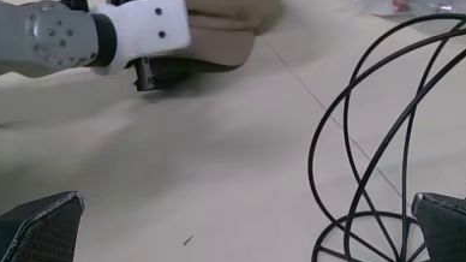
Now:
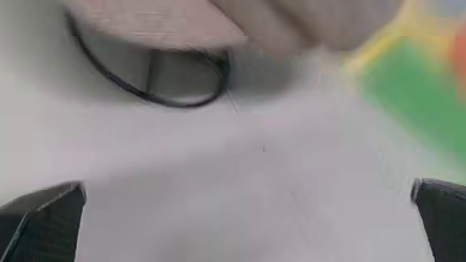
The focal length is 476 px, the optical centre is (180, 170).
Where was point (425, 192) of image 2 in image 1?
on the gripper
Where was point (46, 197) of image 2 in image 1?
on the gripper
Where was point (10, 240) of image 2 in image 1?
on the gripper
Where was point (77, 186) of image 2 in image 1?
on the gripper
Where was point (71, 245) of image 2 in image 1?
on the gripper
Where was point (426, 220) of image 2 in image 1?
on the gripper
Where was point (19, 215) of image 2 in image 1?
on the gripper
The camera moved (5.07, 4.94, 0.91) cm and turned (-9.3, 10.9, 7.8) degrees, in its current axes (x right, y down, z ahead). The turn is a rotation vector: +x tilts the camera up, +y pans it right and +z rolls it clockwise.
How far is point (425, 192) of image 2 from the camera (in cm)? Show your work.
Same point in image 1: it moves with the camera, so can't triangulate
Depth ~ 10.1 cm
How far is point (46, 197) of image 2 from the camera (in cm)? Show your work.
Same point in image 1: it moves with the camera, so can't triangulate
Depth ~ 8.9 cm
